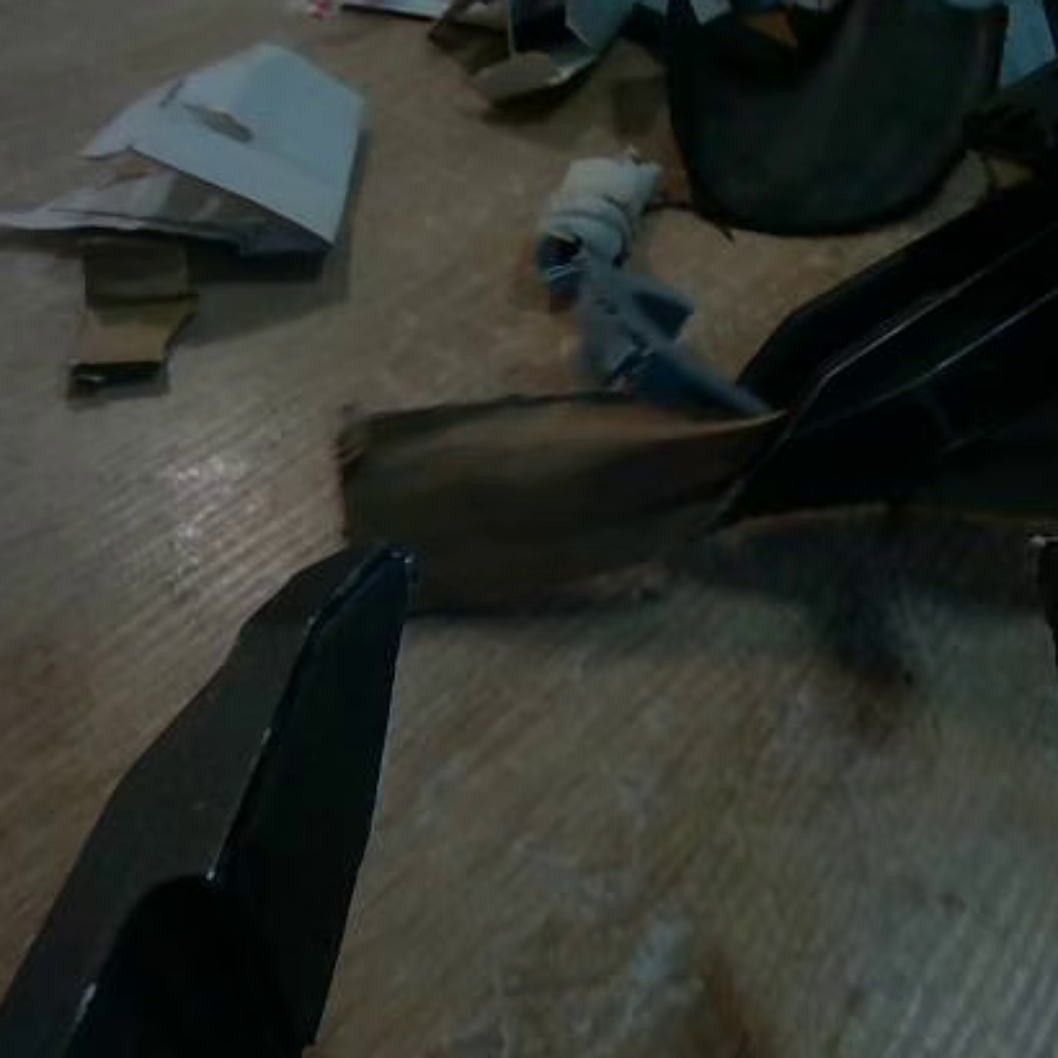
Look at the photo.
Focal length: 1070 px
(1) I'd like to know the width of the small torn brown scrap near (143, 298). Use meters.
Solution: 0.023m
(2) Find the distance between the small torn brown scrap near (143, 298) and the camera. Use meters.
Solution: 0.237m
